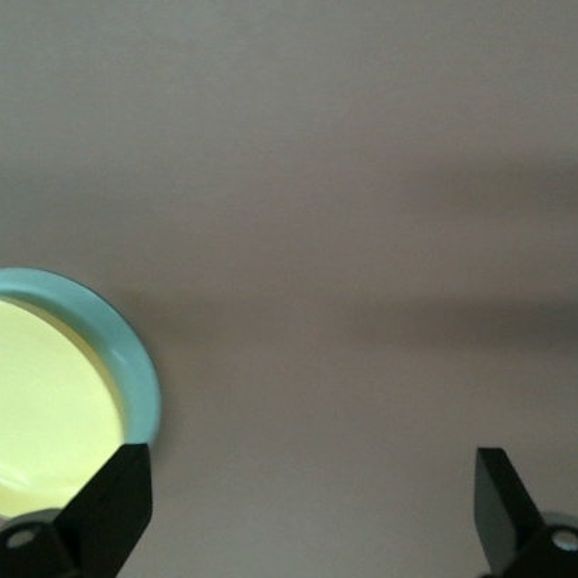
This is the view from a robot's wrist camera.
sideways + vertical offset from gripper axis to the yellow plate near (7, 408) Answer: Left 0.245 metres, down 0.078 metres.
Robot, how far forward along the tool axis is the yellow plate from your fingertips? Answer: 0.237 metres.
